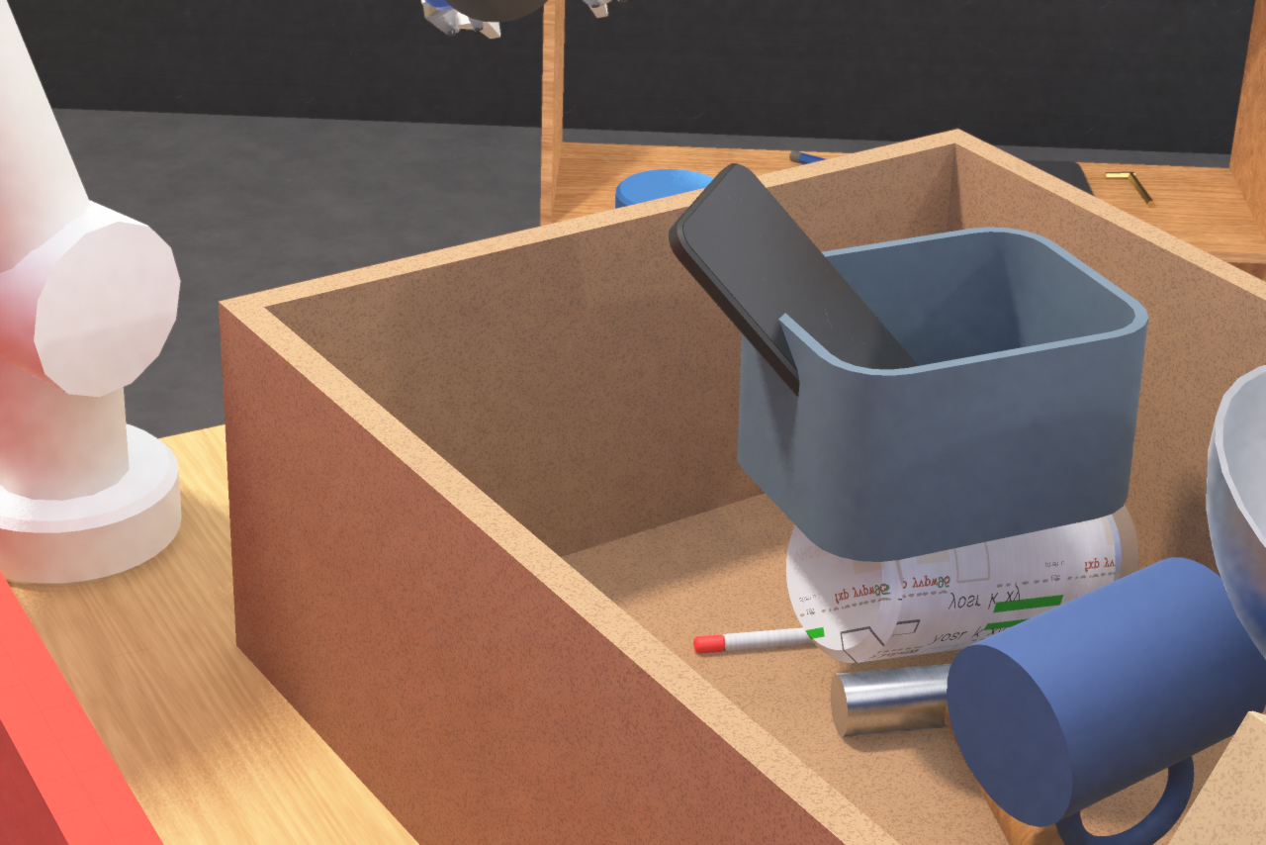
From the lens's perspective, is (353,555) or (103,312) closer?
(353,555)

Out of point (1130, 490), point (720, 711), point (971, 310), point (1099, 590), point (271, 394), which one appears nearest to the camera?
point (720, 711)

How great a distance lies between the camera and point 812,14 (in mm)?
3920

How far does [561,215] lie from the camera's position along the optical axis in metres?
2.124

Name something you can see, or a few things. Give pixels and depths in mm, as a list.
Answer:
- bin [955, 418]: 966 mm

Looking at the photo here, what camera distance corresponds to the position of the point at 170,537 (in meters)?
1.172

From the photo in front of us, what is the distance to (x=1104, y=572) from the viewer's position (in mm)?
1086

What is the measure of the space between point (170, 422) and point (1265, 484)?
2.315 m

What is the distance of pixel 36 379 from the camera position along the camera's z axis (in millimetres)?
1113

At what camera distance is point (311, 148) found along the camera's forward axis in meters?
3.909

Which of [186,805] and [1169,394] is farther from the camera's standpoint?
[1169,394]

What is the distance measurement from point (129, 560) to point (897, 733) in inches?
14.40

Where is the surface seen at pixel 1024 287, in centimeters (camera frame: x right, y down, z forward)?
(17.1, -5.9, 108.1)

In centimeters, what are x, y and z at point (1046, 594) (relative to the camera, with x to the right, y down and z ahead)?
(17.9, 7.4, 106.8)

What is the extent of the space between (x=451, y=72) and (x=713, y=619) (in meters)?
2.943

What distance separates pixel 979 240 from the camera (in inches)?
42.35

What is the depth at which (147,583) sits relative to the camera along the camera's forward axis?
114.8 cm

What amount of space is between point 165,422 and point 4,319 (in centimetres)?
204.2
